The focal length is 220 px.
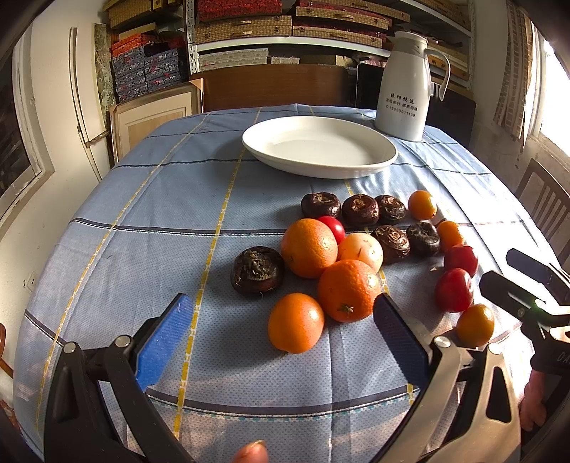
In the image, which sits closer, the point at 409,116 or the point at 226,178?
the point at 226,178

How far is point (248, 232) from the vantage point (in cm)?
22.4

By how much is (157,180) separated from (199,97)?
3.206 ft

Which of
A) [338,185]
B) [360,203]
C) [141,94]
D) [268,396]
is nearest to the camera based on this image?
[268,396]

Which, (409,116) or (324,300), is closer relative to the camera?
(324,300)

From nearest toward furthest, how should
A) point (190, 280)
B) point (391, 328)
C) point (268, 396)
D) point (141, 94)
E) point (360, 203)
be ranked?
point (391, 328) → point (268, 396) → point (190, 280) → point (360, 203) → point (141, 94)

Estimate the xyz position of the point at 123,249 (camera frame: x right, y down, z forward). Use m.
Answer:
(-0.181, 0.017, 0.204)

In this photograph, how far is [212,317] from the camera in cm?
15.6

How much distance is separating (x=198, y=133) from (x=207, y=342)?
47.5cm

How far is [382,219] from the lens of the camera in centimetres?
22.1

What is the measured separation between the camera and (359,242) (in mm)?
170

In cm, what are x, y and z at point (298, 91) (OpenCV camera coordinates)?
(9.2, -80.5, 104.3)

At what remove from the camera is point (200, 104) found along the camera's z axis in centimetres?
100.1

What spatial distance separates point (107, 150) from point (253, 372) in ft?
5.22

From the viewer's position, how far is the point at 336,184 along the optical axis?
0.29 meters

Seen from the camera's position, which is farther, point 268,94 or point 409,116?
point 268,94

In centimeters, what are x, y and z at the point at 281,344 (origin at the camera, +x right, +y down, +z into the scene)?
(0.0, 6.8, 12.3)

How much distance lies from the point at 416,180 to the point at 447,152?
270mm

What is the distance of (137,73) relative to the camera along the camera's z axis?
88.3cm

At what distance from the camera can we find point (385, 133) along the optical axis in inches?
18.87

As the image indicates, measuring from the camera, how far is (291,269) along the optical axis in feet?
0.56

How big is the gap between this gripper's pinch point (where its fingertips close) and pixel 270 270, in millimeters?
33

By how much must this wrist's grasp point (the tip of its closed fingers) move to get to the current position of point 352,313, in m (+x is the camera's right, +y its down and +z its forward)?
(0.046, 0.017, 0.000)

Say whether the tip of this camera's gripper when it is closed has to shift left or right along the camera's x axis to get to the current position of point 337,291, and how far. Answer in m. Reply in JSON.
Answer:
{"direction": "right", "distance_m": 0.036}

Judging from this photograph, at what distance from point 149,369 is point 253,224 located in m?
0.18

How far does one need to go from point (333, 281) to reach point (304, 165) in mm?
157

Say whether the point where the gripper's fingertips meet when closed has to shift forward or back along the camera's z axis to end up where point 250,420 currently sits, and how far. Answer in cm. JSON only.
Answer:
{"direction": "back", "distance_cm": 3.0}
